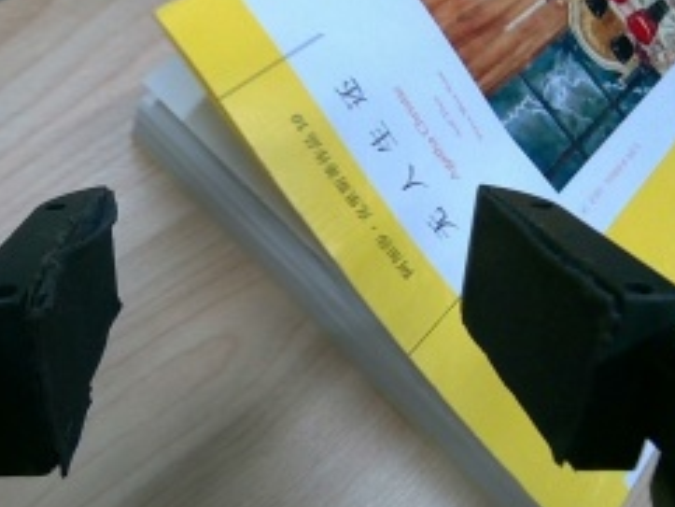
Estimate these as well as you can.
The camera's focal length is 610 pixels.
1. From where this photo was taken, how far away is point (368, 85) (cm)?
15 cm.
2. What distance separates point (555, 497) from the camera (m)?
0.14 m.
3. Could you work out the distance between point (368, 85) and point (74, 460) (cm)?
11 cm.
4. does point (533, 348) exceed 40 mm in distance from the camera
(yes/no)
Yes.
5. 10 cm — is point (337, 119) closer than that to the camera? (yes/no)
No.
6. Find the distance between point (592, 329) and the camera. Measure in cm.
8 cm.
